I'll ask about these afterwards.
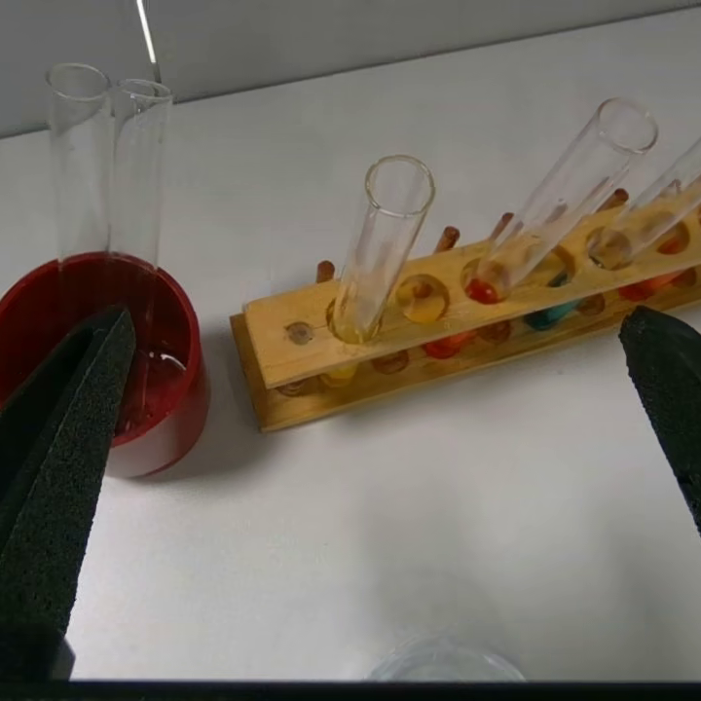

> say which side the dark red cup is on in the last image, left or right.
left
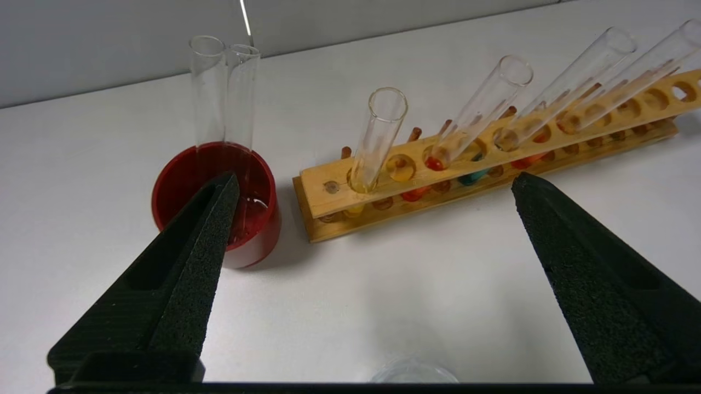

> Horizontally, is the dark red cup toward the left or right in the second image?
left
